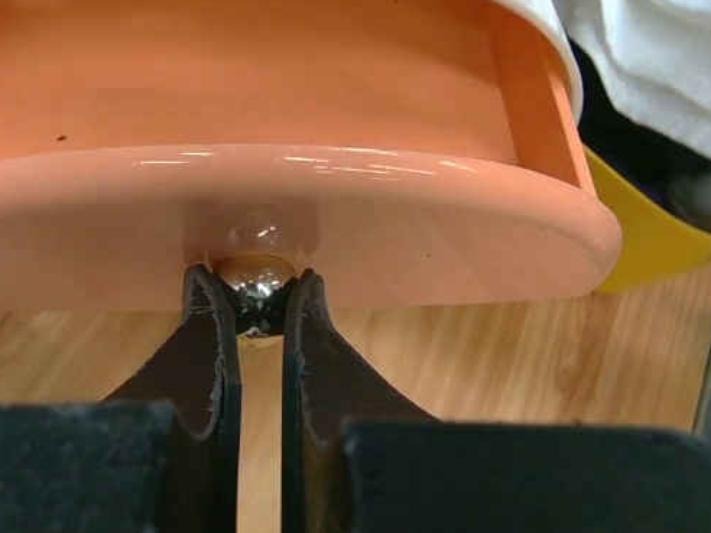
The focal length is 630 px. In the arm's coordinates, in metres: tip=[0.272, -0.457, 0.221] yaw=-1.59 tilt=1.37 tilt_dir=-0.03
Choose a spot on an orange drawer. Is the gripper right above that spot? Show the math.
Orange drawer: pixel (224, 204)
Spot straight below the gripper: (264, 282)
Gap right in the image ≈ -0.009 m
Gap up in the image ≈ 0.001 m
Image right, in the arm's axes = (cos(yaw), sin(yaw)) = (cos(-1.59), sin(-1.59)) = (-0.019, -1.000)
Image up, in the arm's axes = (-sin(yaw), cos(yaw)) = (1.000, -0.019)
Move = gap right × image right + gap up × image up = -0.009 × (-0.019, -1.000) + 0.001 × (1.000, -0.019) = (0.001, 0.009) m
Target = tip + move = (0.272, -0.457) + (0.001, 0.009) = (0.273, -0.448) m
Distance to move = √(0.001² + 0.009²) = 0.009 m
Lined up (within 0.02 m)? 0.009 < 0.02, so yes
